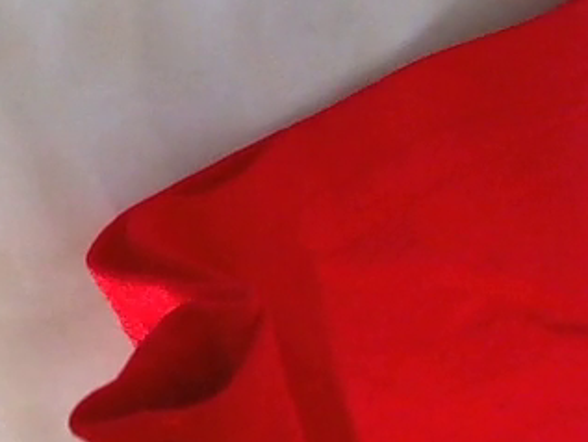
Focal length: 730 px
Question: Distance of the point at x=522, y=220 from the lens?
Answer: roughly 148 millimetres

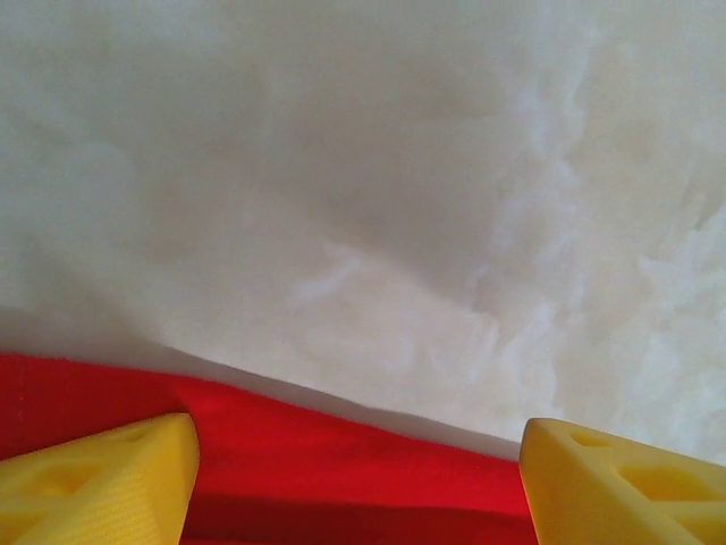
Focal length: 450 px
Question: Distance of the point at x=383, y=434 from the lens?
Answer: roughly 114 millimetres

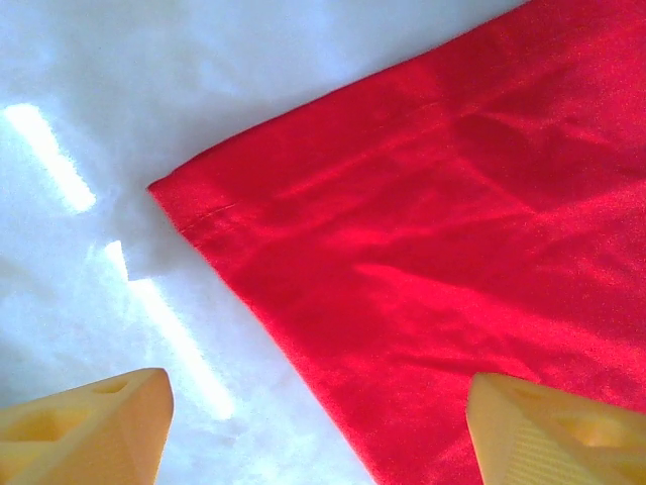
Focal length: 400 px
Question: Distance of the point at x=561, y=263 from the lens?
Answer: roughly 156 millimetres

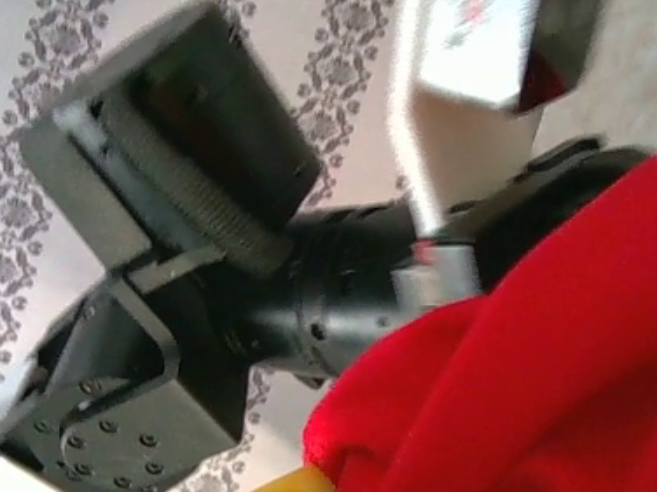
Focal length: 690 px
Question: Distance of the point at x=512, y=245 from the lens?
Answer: roughly 140 millimetres

